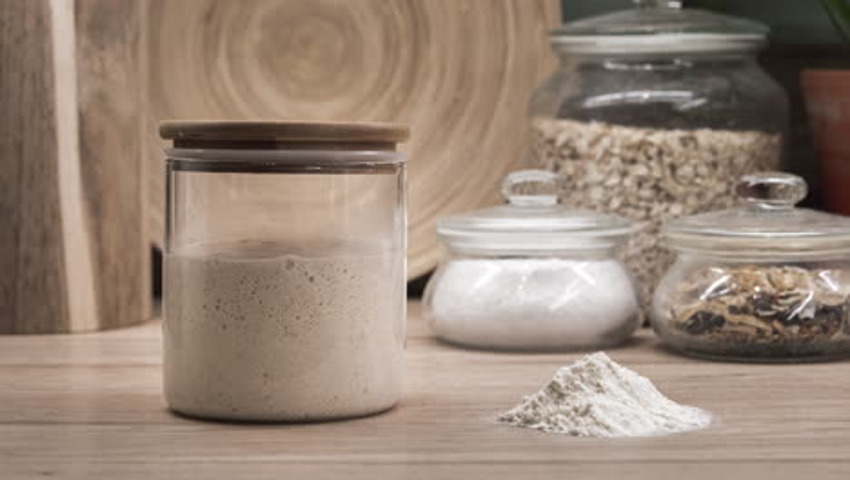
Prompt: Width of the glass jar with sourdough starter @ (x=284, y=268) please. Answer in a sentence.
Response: The width of the glass jar with sourdough starter @ (x=284, y=268) is 10.0 cm.

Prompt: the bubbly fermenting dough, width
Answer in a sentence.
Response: From the image, the width of the bubbly fermenting dough is estimated at 10.1 cm.

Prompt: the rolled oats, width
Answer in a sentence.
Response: Side to side, the width of the rolled oats is about 13.6 cm.

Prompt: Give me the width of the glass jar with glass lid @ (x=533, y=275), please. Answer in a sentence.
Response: The breadth of the glass jar with glass lid @ (x=533, y=275) is about 10.3 cm.

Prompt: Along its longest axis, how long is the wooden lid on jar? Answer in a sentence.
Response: The real-world length of the wooden lid on jar comes to approximately 10.3 cm.

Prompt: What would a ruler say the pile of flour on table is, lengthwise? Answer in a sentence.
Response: The true length of the pile of flour on table, not its pixel size, is 9.0 cm.

